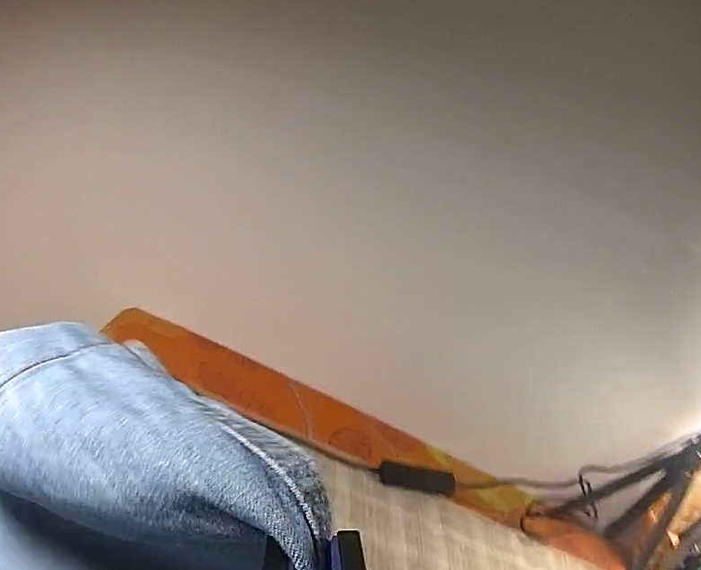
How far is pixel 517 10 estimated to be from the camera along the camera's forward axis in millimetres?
386

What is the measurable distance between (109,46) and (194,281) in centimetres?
22.4

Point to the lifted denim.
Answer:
(108,445)

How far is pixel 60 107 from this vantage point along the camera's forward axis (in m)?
0.422

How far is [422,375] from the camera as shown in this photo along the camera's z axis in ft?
1.645

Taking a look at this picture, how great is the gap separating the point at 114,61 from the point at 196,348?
263 mm

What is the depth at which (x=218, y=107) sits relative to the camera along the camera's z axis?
1.395 ft

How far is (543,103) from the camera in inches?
16.20

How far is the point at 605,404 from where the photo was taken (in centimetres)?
49.6

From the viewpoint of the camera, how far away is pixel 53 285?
0.479 meters

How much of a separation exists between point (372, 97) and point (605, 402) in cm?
35.1

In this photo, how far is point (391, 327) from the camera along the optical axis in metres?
0.488

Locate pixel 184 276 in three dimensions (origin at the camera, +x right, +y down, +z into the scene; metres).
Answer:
(-0.145, -0.011, 0.476)

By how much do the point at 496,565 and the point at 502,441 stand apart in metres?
0.137

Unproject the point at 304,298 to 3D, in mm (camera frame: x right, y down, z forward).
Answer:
(-40, 12, 481)
